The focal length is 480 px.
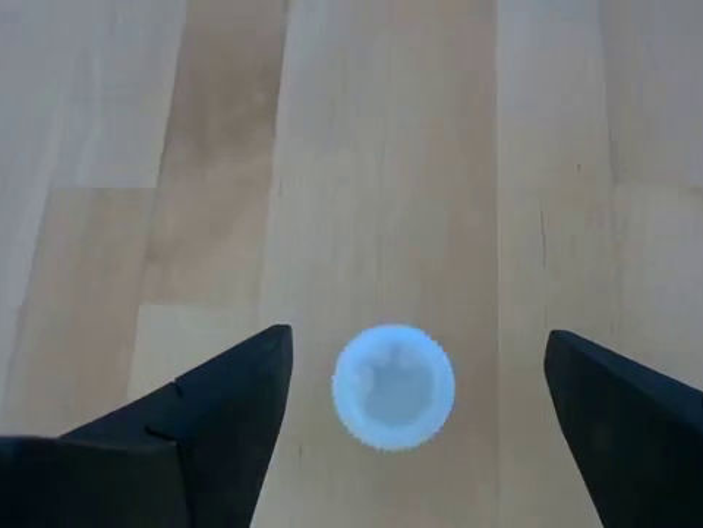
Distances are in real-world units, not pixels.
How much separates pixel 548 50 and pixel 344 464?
191mm

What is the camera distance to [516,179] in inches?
7.53

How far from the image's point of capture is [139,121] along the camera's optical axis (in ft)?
0.695

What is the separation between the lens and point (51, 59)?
0.731 feet

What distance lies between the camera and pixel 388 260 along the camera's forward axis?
18.8 centimetres

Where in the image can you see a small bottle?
[393,387]

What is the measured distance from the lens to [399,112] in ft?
0.664

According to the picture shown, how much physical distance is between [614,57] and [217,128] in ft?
0.575

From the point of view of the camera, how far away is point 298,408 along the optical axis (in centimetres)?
17.8

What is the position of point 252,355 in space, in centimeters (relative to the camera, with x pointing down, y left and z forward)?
(1.6, 1.8, 8.6)

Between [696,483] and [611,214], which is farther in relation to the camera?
[611,214]

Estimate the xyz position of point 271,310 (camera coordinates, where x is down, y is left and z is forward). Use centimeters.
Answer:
(1.8, 3.1, 18.8)

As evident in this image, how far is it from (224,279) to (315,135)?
7.1 cm

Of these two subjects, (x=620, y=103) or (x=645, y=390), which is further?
(x=620, y=103)

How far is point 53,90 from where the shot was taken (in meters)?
0.219

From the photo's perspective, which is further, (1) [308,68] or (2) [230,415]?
(1) [308,68]

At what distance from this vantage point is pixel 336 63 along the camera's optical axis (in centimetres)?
21.1

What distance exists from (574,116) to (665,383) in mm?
153
